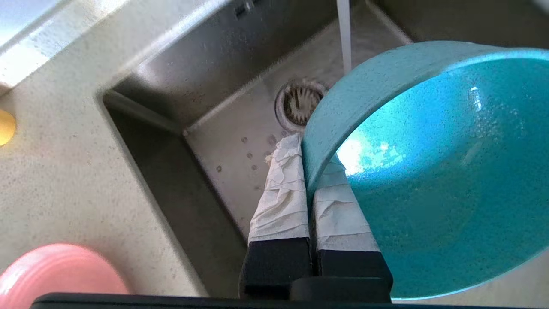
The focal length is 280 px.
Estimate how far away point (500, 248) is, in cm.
12.4
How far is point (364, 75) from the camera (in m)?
0.104
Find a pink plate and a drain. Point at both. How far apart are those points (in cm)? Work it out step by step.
Pink plate: pixel (55, 271), depth ≈ 32.1 cm
Drain: pixel (299, 103), depth ≈ 53.6 cm
Difference across the image ≈ 38.2 cm
Depth difference = 53.6 - 32.1 = 21.5 cm
Distance = √(difference across the image² + depth difference²) = √(38.2² + 21.5²) = 43.8 cm
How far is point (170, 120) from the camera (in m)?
0.519
